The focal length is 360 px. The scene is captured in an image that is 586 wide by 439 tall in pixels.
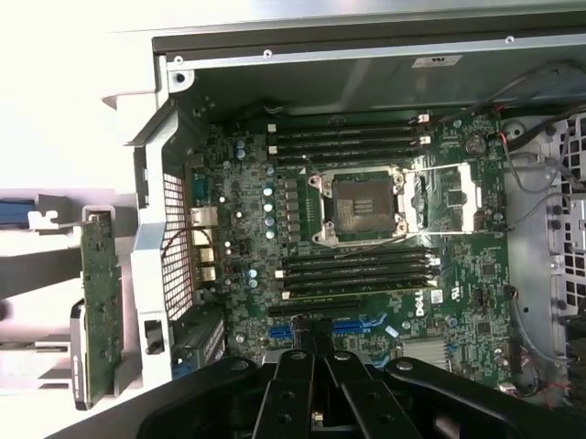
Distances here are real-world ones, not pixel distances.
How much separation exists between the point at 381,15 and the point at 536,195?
0.872 feet

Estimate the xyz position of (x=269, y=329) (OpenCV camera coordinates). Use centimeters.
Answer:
(-2.2, 10.3, 35.2)

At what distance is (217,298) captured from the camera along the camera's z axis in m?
0.351

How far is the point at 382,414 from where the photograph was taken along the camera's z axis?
7.8 cm

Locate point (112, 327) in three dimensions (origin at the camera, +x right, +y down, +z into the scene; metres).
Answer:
(-0.166, 0.096, 0.331)

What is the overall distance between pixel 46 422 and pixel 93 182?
255mm

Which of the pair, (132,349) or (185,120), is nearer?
(185,120)

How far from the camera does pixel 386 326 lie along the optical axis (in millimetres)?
356

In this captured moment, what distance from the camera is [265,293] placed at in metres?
0.353

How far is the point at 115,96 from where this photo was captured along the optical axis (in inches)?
7.97

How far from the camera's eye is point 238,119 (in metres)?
0.341

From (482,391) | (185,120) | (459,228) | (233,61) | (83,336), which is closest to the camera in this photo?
(482,391)

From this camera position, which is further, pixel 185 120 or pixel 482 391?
pixel 185 120

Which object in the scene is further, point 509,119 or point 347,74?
point 509,119

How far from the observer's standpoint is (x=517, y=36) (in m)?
0.209

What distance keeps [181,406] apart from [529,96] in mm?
366

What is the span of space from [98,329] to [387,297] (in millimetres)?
265

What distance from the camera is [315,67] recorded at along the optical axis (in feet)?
0.710

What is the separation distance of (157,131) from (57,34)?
25.5 cm

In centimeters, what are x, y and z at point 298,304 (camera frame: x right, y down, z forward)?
(0.7, 7.8, 35.2)

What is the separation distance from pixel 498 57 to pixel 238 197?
0.771 feet

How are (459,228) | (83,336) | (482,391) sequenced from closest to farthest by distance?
(482,391) < (83,336) < (459,228)

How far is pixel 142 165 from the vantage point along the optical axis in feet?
0.711
